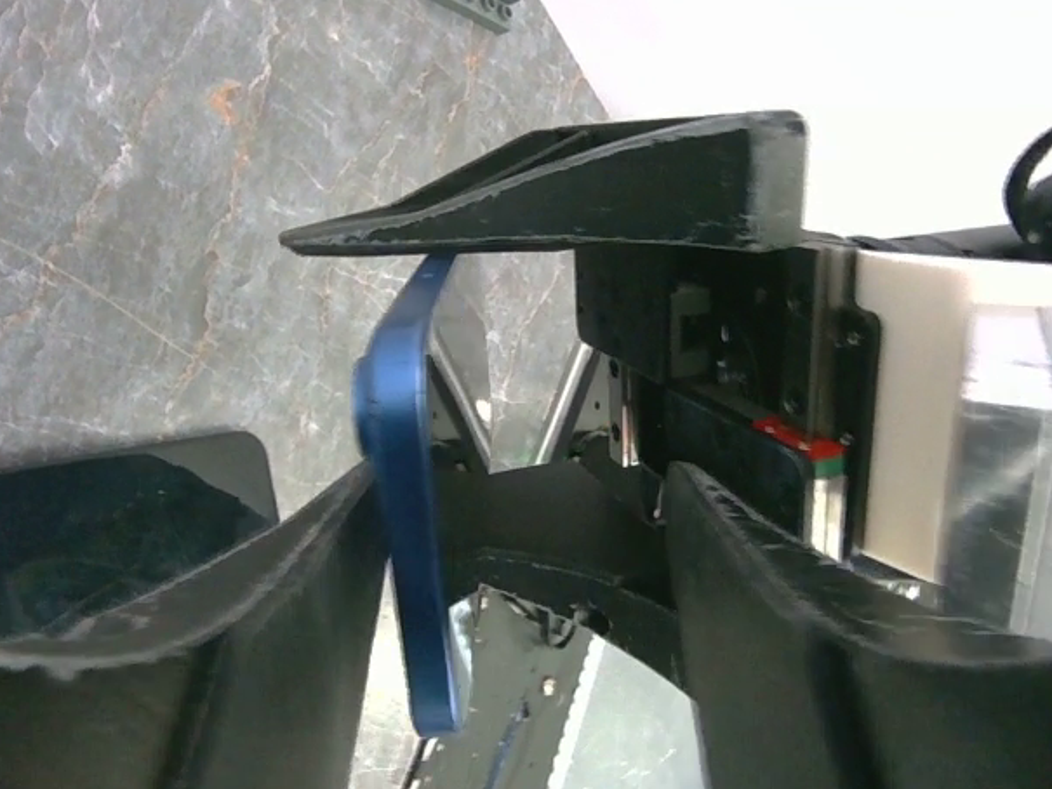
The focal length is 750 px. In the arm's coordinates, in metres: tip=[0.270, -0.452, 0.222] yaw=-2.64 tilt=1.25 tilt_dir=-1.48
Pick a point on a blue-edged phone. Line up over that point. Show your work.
Blue-edged phone: at (390, 386)
Where the gripper would land: (122, 496)
Error right in the picture ≈ -0.051 m (measured in the arm's xy plane; from this camera angle, the point appears right of the landing spot)
Error up in the picture ≈ 0.010 m
Picture right, in the arm's axes = (cos(yaw), sin(yaw)) = (cos(-2.64), sin(-2.64)) = (-0.877, -0.481)
Picture up, in the arm's axes = (-sin(yaw), cos(yaw)) = (0.481, -0.877)
Move = error right × picture right + error up × picture up = -0.051 × (-0.877, -0.481) + 0.010 × (0.481, -0.877) = (0.050, 0.016) m
Goal = tip + move = (0.270, -0.452) + (0.050, 0.016) = (0.320, -0.436) m
Distance to move = √(0.050² + 0.016²) = 0.052 m
Lined up already (within 0.02 m)? 0.052 ≥ 0.02, so no
